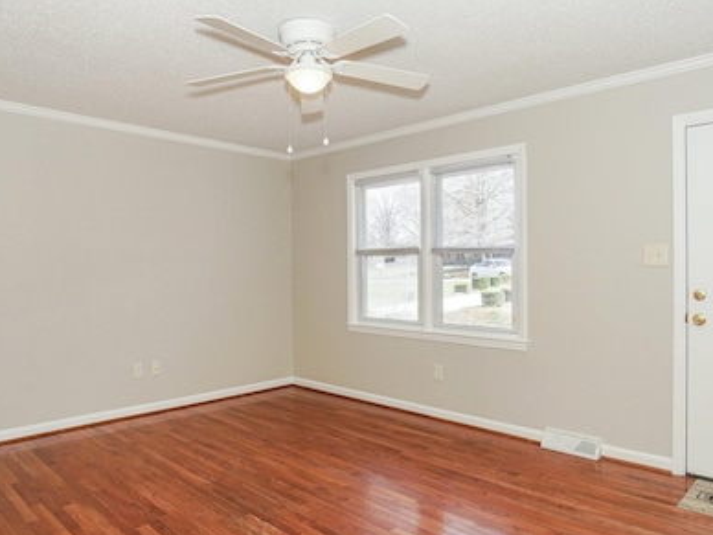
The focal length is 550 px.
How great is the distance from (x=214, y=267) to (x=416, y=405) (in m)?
2.27

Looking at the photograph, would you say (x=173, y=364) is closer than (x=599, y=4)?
No

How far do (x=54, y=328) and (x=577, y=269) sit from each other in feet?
12.7

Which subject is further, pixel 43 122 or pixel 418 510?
pixel 43 122

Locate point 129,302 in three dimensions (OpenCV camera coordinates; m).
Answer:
(-1.90, 0.30, 4.70)

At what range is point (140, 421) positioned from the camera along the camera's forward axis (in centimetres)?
456

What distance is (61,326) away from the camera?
4324 millimetres

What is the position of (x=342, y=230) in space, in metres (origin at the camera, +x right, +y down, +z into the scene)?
(-0.13, -0.35, 5.36)

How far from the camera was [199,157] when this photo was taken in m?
5.15

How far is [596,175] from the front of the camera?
141 inches

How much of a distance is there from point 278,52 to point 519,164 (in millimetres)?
2157

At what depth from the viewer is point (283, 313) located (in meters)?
5.80

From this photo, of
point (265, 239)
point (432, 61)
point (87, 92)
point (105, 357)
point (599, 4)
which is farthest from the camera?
point (265, 239)

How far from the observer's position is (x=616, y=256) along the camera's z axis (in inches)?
137

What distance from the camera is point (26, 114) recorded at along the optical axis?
13.7 feet

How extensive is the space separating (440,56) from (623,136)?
1.30 metres

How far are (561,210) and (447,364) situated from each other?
1530 millimetres

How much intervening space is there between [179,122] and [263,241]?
4.93ft

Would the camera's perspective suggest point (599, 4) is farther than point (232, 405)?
No

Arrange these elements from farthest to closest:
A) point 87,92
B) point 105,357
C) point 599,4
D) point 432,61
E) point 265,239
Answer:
point 265,239, point 105,357, point 87,92, point 432,61, point 599,4

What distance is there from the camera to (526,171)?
3938 millimetres

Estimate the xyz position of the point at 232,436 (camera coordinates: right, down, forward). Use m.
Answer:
(-0.93, 1.27, 4.13)

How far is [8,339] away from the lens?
4071 millimetres
